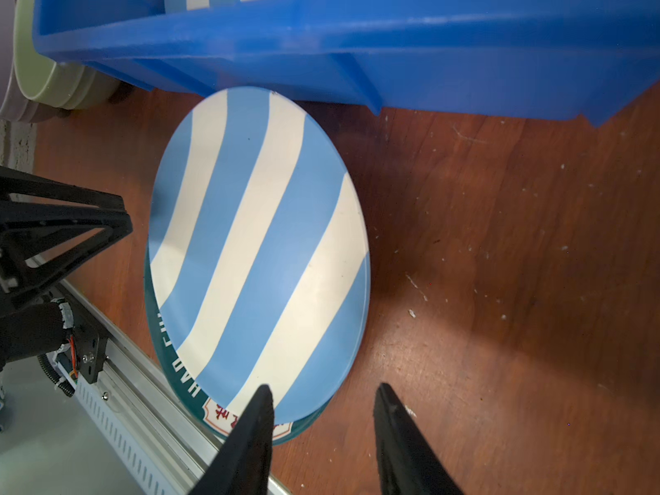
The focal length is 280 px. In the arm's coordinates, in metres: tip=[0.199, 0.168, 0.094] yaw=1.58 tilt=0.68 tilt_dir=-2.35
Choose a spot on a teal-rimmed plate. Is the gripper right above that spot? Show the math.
Teal-rimmed plate: pixel (182, 376)
Spot straight below the gripper: (392, 326)
Error right in the picture ≈ -0.164 m
Error up in the picture ≈ -0.053 m
Picture right, in the arm's axes = (cos(yaw), sin(yaw)) = (cos(1.58), sin(1.58)) = (-0.009, 1.000)
Picture up, in the arm's axes = (-sin(yaw), cos(yaw)) = (-1.000, -0.009)
Move = error right × picture right + error up × picture up = -0.164 × (-0.009, 1.000) + (-0.053) × (-1.000, -0.009) = (0.054, -0.164) m
Target = tip + move = (0.199, 0.168) + (0.054, -0.164) = (0.253, 0.004) m
Length of the move = √(0.054² + (-0.164)²) = 0.173 m
Lined up (within 0.02 m)? 0.173 ≥ 0.02, so no
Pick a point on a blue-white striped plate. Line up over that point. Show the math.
Blue-white striped plate: pixel (260, 248)
Spot straight below the gripper: (392, 326)
Error right in the picture ≈ -0.077 m
Error up in the picture ≈ 0.046 m
Picture right, in the arm's axes = (cos(yaw), sin(yaw)) = (cos(1.58), sin(1.58)) = (-0.009, 1.000)
Picture up, in the arm's axes = (-sin(yaw), cos(yaw)) = (-1.000, -0.009)
Move = error right × picture right + error up × picture up = -0.077 × (-0.009, 1.000) + 0.046 × (-1.000, -0.009) = (-0.045, -0.077) m
Target = tip + move = (0.199, 0.168) + (-0.045, -0.077) = (0.154, 0.091) m
Length of the move = √((-0.045)² + (-0.077)²) = 0.089 m
Lined up to begin with (within 0.02 m)? 0.089 ≥ 0.02, so no
